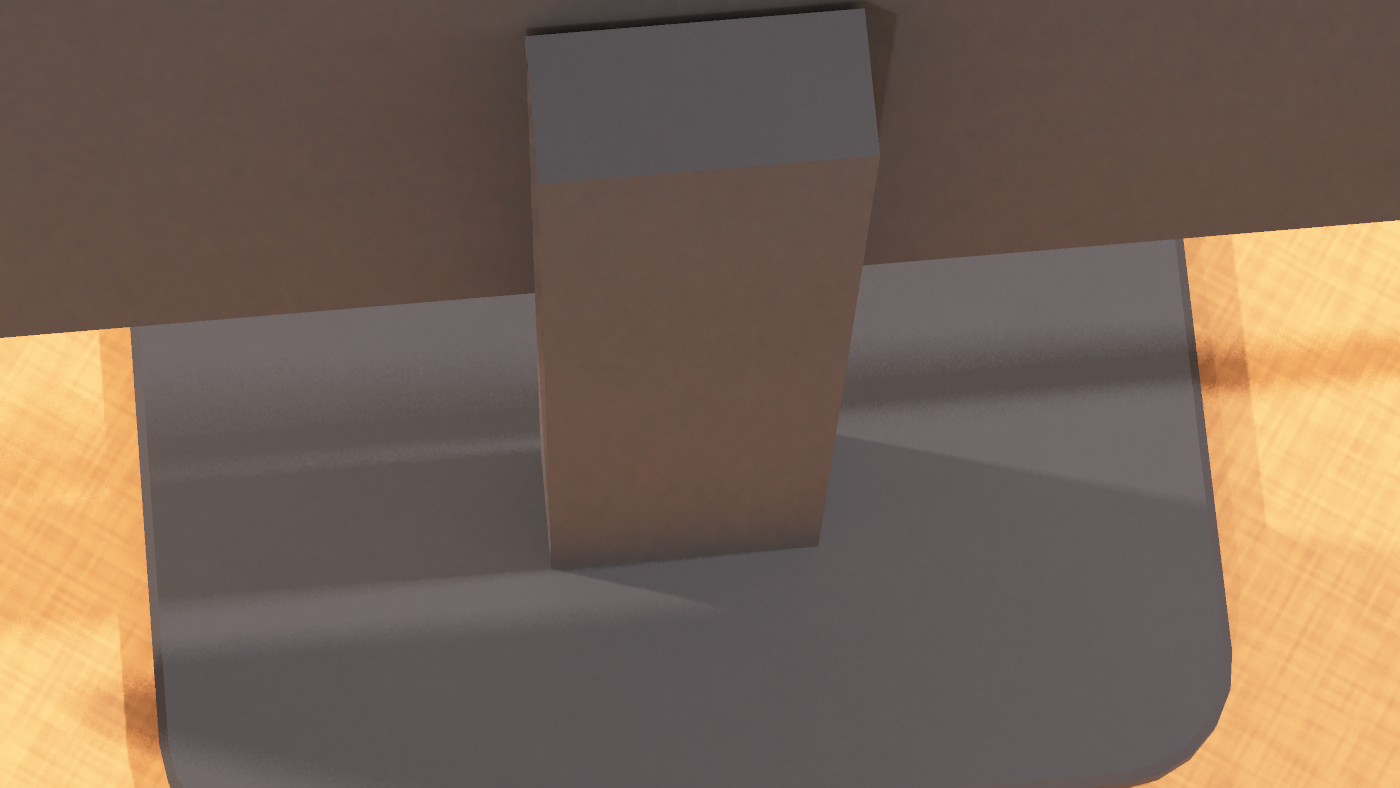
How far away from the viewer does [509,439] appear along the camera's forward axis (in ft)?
3.94

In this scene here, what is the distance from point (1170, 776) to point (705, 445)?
147mm

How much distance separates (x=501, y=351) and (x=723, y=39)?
274 mm

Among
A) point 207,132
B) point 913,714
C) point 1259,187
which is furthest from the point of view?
point 913,714

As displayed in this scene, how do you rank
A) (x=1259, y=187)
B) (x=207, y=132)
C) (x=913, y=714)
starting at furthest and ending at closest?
(x=913, y=714) > (x=1259, y=187) > (x=207, y=132)

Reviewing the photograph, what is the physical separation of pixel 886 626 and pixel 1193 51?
23.7 cm

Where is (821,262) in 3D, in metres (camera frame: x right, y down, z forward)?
(0.021, -0.022, 0.991)

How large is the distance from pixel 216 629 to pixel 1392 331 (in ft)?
0.83

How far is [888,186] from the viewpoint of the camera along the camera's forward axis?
3.424ft

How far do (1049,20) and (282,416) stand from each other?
0.29 m

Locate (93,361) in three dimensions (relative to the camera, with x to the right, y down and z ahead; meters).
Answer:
(-0.126, -0.007, 1.213)

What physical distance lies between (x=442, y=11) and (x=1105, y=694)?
0.31 m

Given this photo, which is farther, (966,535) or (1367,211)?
(966,535)

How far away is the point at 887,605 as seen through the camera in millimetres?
1192

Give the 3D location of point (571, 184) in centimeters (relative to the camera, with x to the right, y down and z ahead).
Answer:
(-2.1, -3.4, 93.4)

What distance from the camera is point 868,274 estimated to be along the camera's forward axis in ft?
3.97

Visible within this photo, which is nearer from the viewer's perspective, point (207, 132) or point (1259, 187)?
point (207, 132)

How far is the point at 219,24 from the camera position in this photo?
92.3 centimetres

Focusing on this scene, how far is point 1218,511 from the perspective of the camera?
1209 mm

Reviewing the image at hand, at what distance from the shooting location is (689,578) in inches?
46.96

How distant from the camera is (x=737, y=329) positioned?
102.7cm

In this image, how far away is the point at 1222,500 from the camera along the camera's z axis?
1209mm

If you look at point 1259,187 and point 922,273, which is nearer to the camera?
point 1259,187
